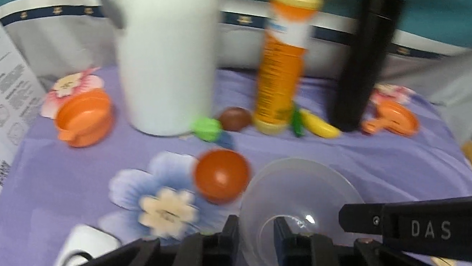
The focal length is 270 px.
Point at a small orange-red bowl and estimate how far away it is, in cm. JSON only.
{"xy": [221, 174], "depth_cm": 30.5}
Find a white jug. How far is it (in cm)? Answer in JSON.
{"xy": [169, 35], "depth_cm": 26.0}
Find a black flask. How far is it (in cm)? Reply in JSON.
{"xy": [367, 57], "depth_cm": 32.8}
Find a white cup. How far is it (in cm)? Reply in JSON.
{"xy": [81, 247], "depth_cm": 21.5}
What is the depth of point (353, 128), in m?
0.412
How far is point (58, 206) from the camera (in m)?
0.255
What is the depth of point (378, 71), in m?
0.343
